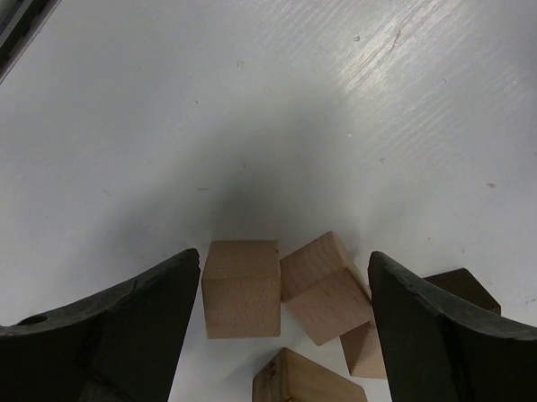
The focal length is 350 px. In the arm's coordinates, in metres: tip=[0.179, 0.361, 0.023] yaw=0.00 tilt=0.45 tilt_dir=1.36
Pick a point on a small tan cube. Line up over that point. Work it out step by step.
Small tan cube: pixel (240, 278)
Spot straight below the gripper: (282, 257)
Gap right in the picture ~ -0.017 m
Gap up in the picture ~ 0.002 m
Picture right, in the arm's axes = (cos(yaw), sin(yaw)) = (cos(0.00), sin(0.00)) = (1.000, 0.000)
Picture up, in the arm's axes = (-sin(yaw), cos(yaw)) = (0.000, 1.000)
Move = gap right * picture right + gap up * picture up = -0.017 * (1.000, 0.000) + 0.002 * (0.000, 1.000) = (-0.017, 0.002) m
Target = tip + move = (0.179, 0.361) + (-0.017, 0.002) = (0.162, 0.363) m
Distance to move = sqrt((-0.017)**2 + 0.002**2) = 0.017 m
Lined up already (within 0.02 m)? 0.017 < 0.02, so yes
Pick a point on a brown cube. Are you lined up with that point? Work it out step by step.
Brown cube: pixel (325, 294)
Spot straight below the gripper: (282, 257)
Gap right in the picture ~ 0.016 m
Gap up in the picture ~ -0.008 m
Picture right, in the arm's axes = (cos(yaw), sin(yaw)) = (cos(0.00), sin(0.00)) = (1.000, 0.000)
Picture up, in the arm's axes = (-sin(yaw), cos(yaw)) = (0.000, 1.000)
Move = gap right * picture right + gap up * picture up = 0.016 * (1.000, 0.000) + (-0.008) * (0.000, 1.000) = (0.016, -0.008) m
Target = tip + move = (0.179, 0.361) + (0.016, -0.008) = (0.195, 0.353) m
Distance to move = sqrt(0.016**2 + (-0.008)**2) = 0.018 m
Lined up (within 0.02 m)? 0.018 < 0.02, so yes
